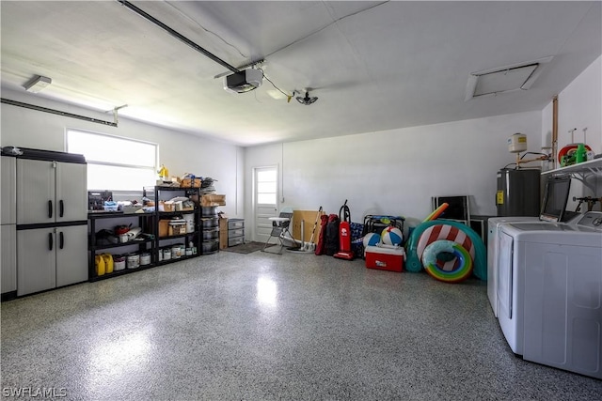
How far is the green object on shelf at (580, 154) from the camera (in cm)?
217.4
